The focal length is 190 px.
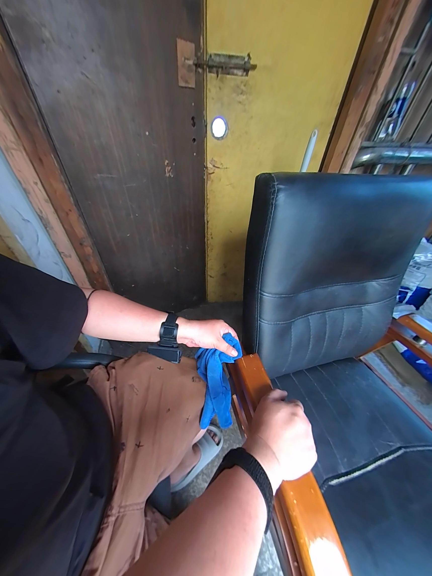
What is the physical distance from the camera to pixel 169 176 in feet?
2.775

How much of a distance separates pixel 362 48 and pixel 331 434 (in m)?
1.184

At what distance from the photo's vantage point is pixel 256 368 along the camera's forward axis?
403mm

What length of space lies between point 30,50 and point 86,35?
0.520ft

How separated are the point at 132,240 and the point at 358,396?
1.075 m

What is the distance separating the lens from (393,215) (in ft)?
1.350

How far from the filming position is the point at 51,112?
0.587 meters

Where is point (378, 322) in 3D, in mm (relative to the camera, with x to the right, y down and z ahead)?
(496, 106, 572)

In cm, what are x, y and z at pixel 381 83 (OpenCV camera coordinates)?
(60.3, -74.8, 68.5)

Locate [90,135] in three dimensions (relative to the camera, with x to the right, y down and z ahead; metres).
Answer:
(-0.438, -0.530, 0.653)

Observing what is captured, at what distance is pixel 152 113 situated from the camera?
0.710 m

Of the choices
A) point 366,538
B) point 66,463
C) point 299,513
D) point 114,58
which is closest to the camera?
point 66,463

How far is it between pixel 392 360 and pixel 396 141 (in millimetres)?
1234

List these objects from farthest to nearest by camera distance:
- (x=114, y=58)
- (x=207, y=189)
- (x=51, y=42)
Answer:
(x=207, y=189) → (x=114, y=58) → (x=51, y=42)

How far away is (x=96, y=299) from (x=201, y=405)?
0.366 m

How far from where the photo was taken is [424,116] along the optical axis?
0.860 m

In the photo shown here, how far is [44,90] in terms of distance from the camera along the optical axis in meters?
0.562

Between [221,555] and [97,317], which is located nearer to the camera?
[221,555]

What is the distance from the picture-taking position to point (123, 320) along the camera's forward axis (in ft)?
1.230

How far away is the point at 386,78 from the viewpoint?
67.7cm

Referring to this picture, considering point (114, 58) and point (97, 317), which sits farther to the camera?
point (114, 58)

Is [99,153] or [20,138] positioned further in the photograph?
[99,153]

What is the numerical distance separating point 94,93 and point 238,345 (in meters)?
0.903
